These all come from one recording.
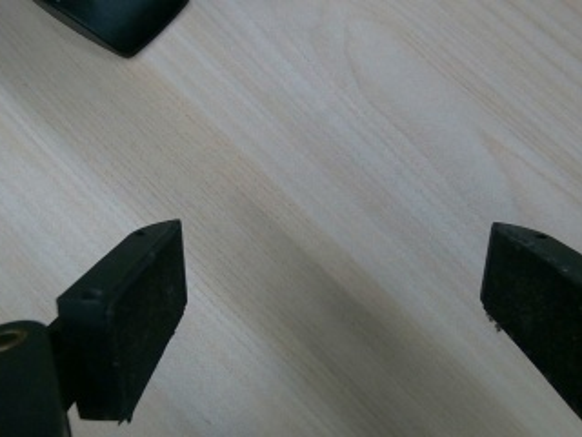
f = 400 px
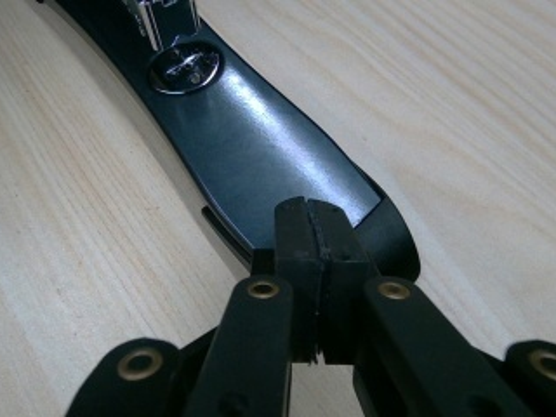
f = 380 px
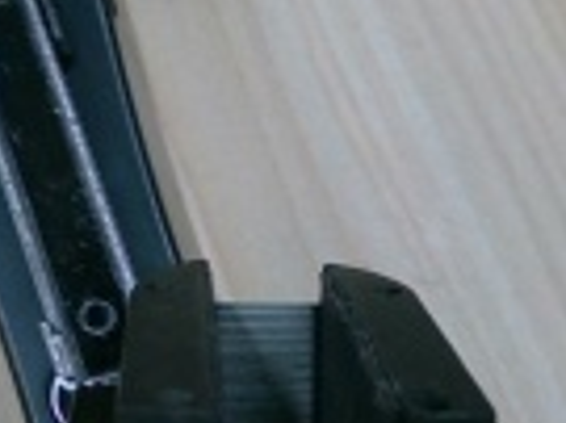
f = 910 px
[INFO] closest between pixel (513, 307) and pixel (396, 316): pixel (396, 316)
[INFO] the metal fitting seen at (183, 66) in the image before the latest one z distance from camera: 13.7 cm
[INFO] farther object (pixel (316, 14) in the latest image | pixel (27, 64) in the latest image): pixel (316, 14) in the latest image
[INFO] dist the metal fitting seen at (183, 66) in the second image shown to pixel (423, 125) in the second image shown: 9.5 cm
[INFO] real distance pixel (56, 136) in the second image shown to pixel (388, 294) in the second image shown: 13.5 cm
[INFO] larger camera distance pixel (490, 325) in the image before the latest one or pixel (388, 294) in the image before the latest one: pixel (490, 325) in the image before the latest one
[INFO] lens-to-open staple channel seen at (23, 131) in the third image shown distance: 17.9 cm
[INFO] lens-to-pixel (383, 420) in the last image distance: 7.4 cm
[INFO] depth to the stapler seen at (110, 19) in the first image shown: 15.0 cm
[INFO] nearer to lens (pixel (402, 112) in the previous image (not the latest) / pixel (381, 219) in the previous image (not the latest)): pixel (381, 219) in the previous image (not the latest)
